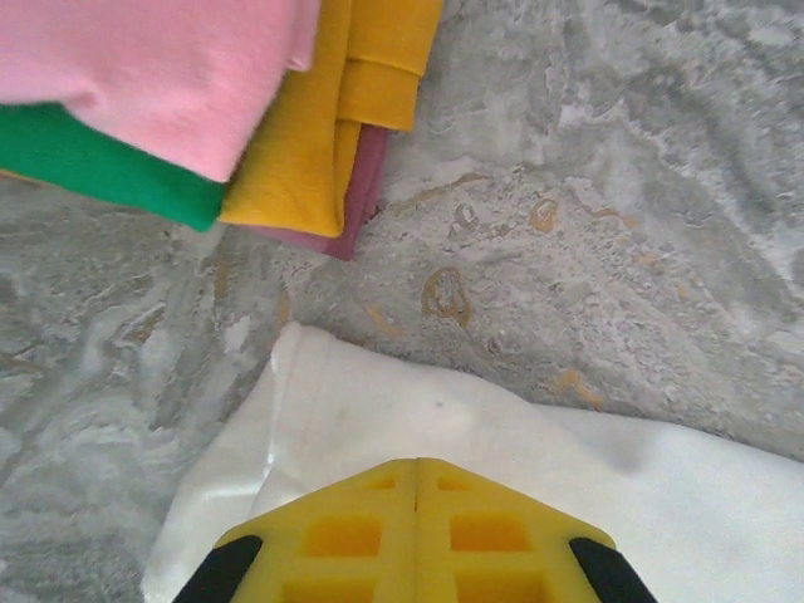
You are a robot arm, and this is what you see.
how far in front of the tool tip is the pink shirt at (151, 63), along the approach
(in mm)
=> 17mm.
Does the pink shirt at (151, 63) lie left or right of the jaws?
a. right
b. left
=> b.
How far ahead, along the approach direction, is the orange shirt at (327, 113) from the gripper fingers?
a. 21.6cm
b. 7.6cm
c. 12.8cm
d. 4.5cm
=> d.
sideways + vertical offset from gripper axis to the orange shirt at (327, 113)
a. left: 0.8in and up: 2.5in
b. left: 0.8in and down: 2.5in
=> a.
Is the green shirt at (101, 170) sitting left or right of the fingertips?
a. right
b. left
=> b.
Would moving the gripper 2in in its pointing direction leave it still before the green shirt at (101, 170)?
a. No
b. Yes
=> a.
